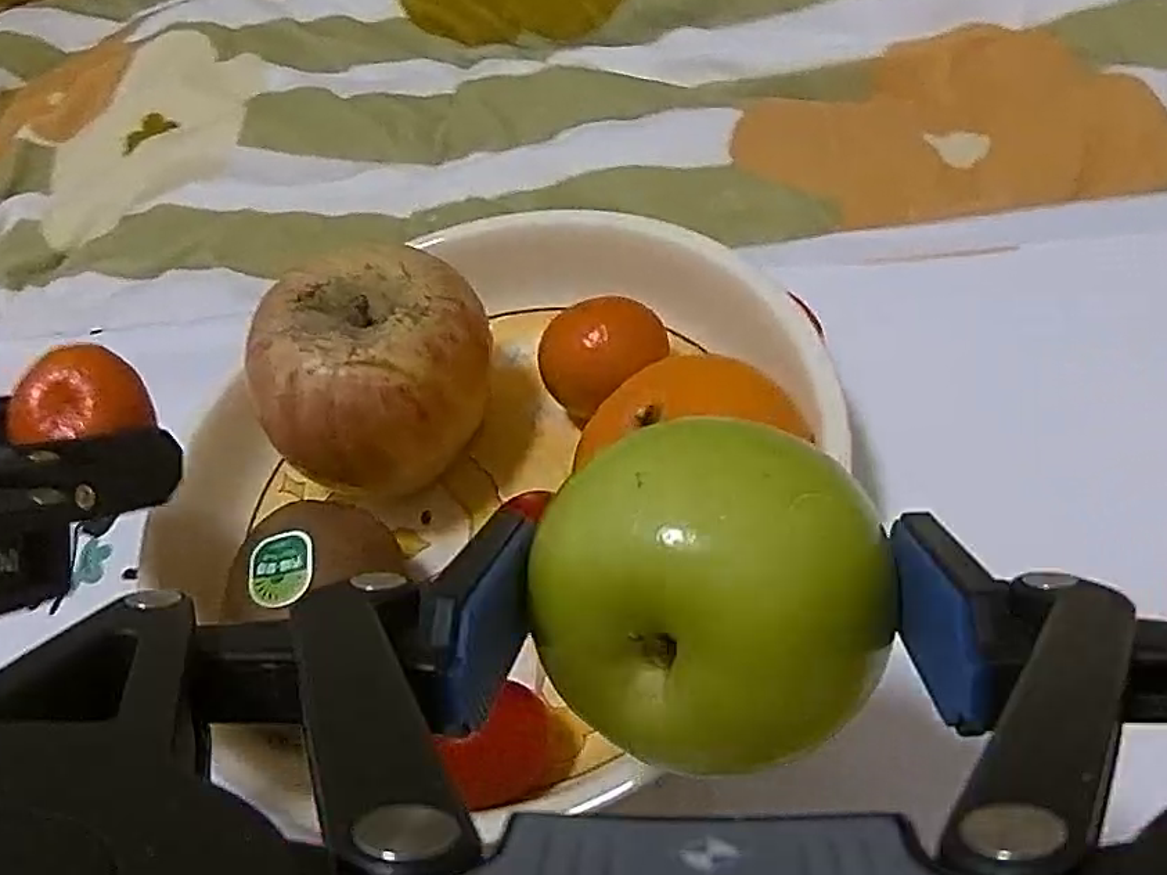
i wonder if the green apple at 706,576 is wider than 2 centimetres yes
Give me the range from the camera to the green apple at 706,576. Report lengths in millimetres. It's about 114 millimetres away.
